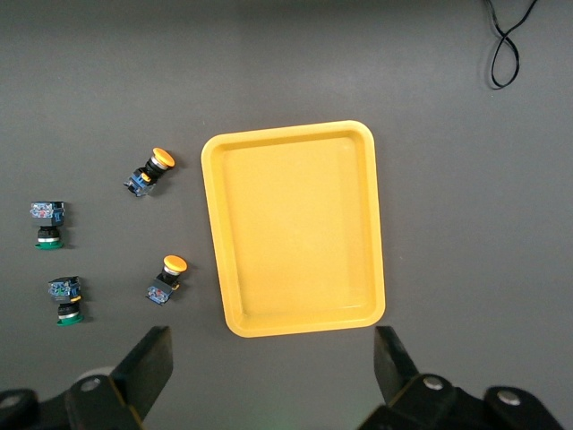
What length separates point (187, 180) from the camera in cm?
56.8

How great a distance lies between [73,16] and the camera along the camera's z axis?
20.81 inches

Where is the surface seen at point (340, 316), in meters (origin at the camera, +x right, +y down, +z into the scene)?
(0.087, 0.168, 0.580)

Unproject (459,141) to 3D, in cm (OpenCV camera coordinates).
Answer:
(27.0, -11.9, 54.4)

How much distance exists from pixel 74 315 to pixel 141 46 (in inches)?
18.08

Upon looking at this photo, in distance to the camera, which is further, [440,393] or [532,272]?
[532,272]

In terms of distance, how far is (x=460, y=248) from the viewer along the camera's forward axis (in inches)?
22.58

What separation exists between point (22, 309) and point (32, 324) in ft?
0.11

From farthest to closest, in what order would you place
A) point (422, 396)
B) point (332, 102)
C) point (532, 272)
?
point (532, 272), point (332, 102), point (422, 396)

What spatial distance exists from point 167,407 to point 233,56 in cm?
62.5

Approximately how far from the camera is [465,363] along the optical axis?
23.93 inches

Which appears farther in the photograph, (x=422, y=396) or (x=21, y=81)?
(x=21, y=81)

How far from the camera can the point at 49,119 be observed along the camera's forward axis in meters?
0.56

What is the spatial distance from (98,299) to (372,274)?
47.5 cm

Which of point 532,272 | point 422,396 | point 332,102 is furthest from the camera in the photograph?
point 532,272

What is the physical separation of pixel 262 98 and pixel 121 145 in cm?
24.3

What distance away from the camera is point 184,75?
539 mm

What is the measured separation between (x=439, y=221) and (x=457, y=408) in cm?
51.3

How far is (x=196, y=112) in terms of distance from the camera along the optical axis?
54.8cm

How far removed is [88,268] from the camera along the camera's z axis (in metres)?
0.60

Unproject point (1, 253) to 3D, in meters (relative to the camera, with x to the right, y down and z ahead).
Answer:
(-0.498, 0.064, 0.595)

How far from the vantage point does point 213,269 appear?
1.944 ft
